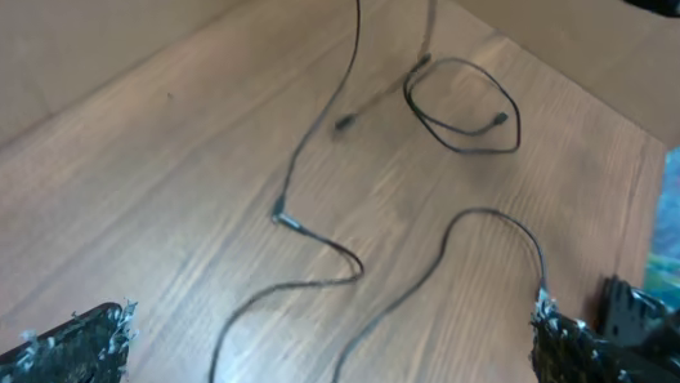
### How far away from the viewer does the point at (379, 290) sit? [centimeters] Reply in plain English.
53.6 cm or so.

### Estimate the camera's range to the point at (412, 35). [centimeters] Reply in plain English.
Roughly 80.6 cm.

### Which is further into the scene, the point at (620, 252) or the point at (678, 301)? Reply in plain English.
The point at (678, 301), by depth.

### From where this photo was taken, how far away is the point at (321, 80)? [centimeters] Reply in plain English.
Somewhere near 68.3 cm.

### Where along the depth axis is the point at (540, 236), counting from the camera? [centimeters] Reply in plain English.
About 65.1 cm from the camera.

